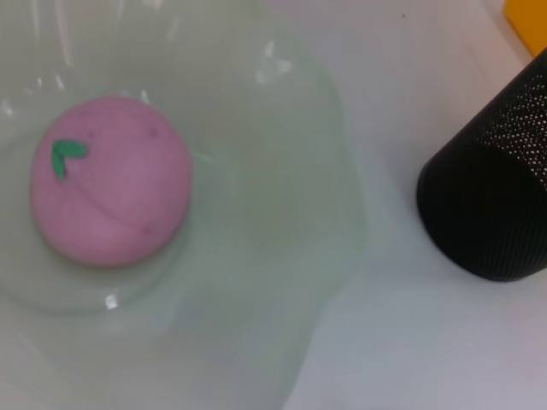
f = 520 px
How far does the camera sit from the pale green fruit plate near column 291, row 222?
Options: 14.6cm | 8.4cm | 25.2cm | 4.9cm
25.2cm
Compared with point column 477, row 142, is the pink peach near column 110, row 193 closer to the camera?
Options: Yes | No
Yes
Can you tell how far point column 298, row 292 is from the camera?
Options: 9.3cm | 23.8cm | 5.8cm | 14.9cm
23.8cm
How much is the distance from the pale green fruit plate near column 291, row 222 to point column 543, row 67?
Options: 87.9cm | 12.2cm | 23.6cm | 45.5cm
12.2cm
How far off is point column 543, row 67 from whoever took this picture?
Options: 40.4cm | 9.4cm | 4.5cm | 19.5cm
19.5cm
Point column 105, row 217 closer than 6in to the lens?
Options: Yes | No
No
